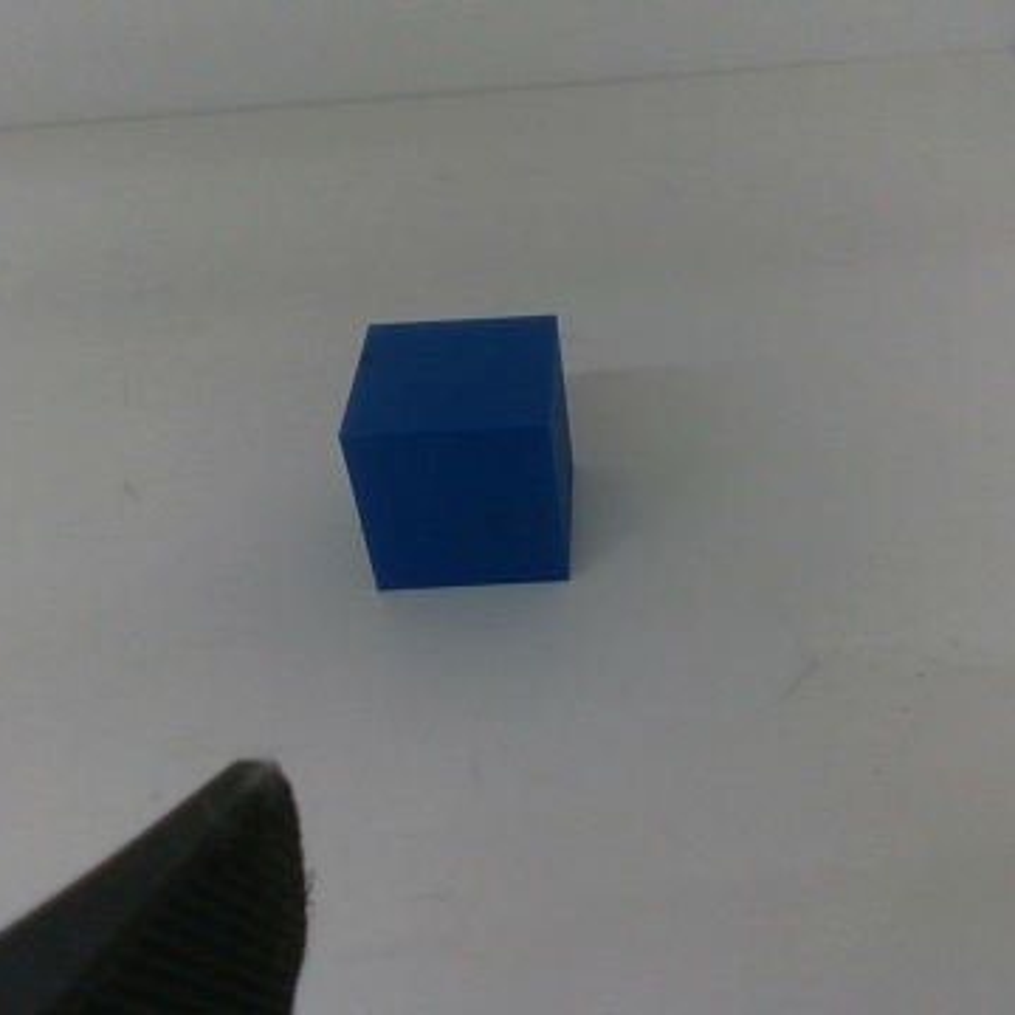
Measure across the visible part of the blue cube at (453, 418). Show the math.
Real size: about 6.9 cm
Edges: (448, 323), (462, 585)
Size in the image = sqrt((462 - 448)^2 + (585 - 323)^2) = 262 px
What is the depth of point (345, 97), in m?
0.607
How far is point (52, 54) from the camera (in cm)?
58.9
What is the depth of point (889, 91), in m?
0.579
